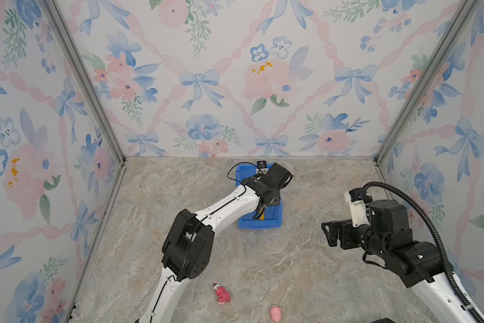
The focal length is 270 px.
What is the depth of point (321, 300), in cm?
84.7
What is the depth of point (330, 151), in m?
1.243
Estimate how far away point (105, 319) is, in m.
0.811
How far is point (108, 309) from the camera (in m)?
0.829
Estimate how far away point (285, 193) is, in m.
1.103
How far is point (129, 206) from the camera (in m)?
1.070
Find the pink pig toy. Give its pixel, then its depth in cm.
(276, 311), 80.8 cm
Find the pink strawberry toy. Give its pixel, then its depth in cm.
(222, 296), 81.8 cm
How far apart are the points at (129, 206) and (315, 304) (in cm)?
76.0
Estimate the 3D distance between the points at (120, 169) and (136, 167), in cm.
10.6
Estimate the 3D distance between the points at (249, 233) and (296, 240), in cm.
17.0
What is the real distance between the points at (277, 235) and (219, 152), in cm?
47.4
